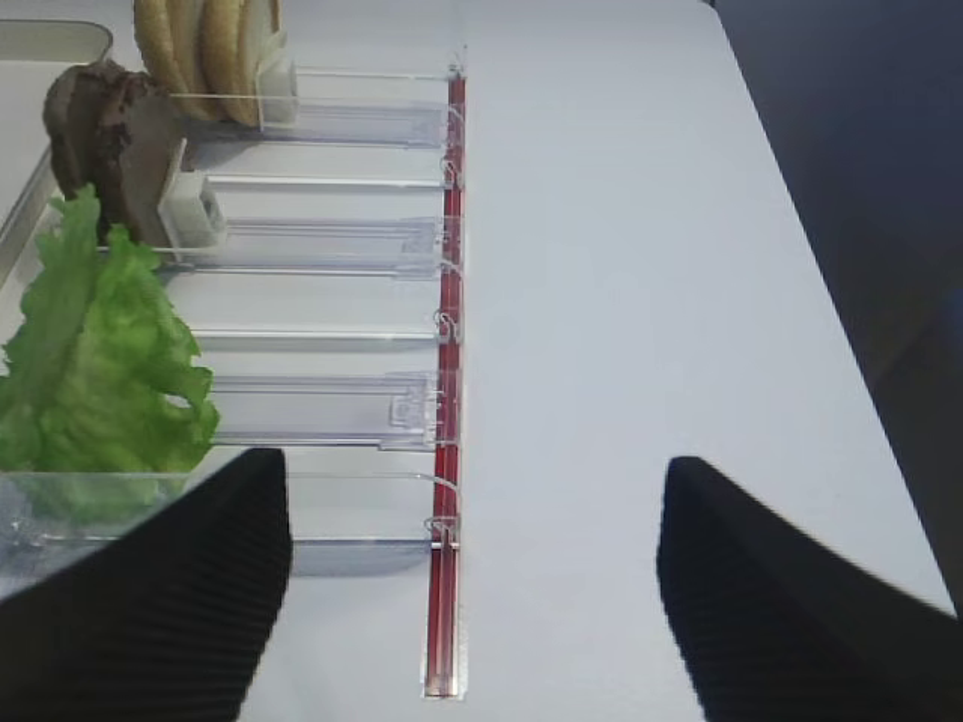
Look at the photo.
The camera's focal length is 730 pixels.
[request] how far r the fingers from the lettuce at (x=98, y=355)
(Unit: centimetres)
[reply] 19.7 cm
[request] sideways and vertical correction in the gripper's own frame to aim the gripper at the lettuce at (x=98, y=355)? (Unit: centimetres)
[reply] left: 13.6 cm / down: 3.4 cm
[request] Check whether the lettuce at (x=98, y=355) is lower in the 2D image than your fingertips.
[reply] no
